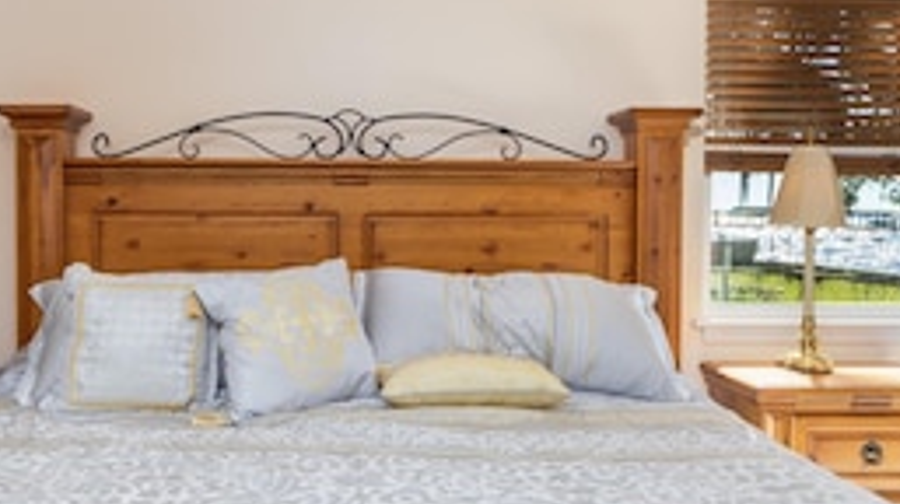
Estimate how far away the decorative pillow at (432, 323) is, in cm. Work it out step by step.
Endpoints: (362, 318), (482, 318)
Actual size: about 33.2 cm
Size in the image = 482 - 362 = 120 px
Focal length: about 1010 px
Depth = focal length * actual size / size in the image = 1010 * 33.2 / 120 = 279.4 cm
